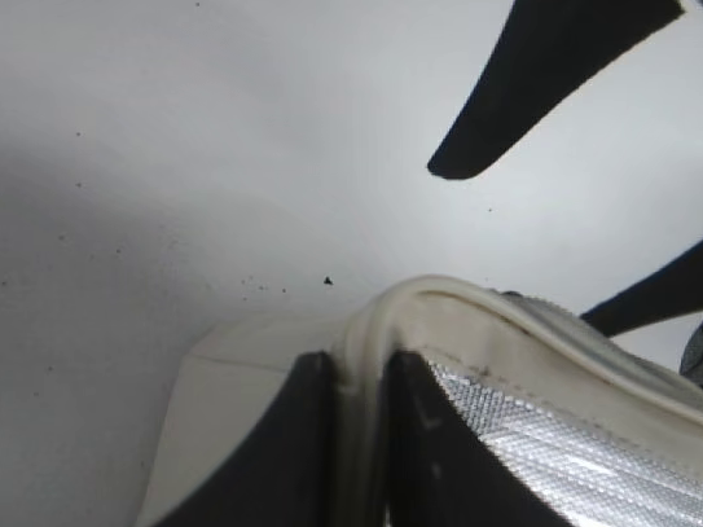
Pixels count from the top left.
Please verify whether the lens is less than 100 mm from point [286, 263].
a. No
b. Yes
a.
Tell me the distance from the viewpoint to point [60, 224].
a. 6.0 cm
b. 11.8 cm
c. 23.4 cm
c.
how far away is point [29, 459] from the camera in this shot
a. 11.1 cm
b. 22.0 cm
b.
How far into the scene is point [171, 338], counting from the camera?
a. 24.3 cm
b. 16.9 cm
a.
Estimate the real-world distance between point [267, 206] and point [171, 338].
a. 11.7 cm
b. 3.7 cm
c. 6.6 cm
c.
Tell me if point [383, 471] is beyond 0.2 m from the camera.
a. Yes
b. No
b.
